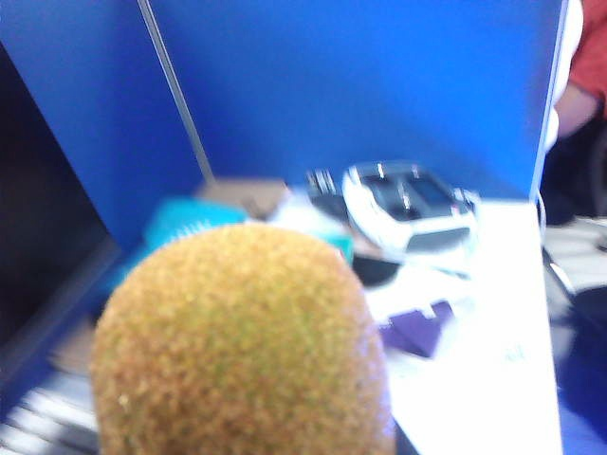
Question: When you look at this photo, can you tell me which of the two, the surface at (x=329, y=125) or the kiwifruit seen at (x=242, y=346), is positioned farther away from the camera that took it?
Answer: The surface at (x=329, y=125)

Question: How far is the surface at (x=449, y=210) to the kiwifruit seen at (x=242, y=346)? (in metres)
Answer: 0.577 m

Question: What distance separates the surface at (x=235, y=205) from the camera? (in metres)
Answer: 0.780 m

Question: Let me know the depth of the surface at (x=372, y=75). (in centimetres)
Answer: 62.2 cm

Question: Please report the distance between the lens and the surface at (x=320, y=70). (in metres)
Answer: 0.641 m

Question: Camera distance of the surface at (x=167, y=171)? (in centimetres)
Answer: 73.8 cm

